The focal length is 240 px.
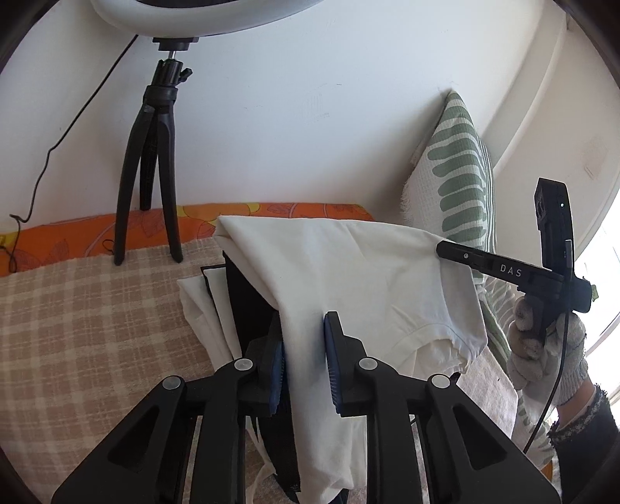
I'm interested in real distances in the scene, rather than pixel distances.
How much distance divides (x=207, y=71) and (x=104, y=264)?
0.783 feet

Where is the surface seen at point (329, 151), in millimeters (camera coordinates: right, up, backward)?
(42, 190, -396)

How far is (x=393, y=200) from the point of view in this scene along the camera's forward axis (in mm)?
678

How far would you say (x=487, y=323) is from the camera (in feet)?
1.412

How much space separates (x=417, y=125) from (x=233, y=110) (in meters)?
0.436

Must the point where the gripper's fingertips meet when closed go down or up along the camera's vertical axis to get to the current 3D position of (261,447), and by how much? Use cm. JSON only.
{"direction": "down", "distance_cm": 9.4}

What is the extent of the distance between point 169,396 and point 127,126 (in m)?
0.274

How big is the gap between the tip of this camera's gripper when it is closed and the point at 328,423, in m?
0.061

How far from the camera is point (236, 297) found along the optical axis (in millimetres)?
162

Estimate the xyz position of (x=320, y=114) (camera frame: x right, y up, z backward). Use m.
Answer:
(0.022, 0.221, -0.322)

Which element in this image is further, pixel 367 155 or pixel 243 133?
pixel 367 155

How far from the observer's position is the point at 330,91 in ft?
0.966

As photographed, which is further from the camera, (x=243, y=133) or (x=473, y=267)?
(x=243, y=133)

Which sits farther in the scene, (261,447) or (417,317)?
(417,317)

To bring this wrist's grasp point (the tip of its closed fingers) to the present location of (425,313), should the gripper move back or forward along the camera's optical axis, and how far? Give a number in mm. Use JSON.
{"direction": "forward", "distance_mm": 61}

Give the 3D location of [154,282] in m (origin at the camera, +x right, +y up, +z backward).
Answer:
(-0.153, -0.025, -0.204)

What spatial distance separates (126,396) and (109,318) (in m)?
0.074

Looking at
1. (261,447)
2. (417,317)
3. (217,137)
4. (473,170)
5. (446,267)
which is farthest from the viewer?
(473,170)

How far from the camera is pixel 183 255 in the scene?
244 mm

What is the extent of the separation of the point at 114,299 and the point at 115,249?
0.055 meters

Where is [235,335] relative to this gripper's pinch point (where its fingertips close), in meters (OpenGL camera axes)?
(-0.049, -0.020, -0.024)

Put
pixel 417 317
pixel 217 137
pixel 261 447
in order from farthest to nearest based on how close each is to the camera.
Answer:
1. pixel 217 137
2. pixel 417 317
3. pixel 261 447

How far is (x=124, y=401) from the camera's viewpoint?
11.8cm

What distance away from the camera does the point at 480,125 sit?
636 mm

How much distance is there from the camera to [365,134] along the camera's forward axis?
0.405 m

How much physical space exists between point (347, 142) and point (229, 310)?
36.7cm

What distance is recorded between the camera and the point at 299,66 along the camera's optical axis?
0.239 m
